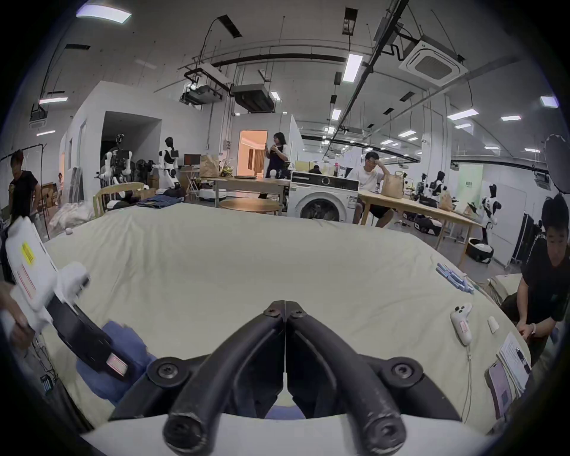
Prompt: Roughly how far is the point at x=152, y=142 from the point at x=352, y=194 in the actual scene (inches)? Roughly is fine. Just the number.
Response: 216

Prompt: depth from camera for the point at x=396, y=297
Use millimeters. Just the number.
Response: 356

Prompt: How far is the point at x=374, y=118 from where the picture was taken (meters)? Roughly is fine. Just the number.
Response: 6.42

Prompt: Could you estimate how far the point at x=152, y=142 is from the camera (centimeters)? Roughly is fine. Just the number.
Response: 354

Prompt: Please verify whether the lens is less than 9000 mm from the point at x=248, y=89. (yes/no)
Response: yes

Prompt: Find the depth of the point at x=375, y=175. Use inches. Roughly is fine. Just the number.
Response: 79

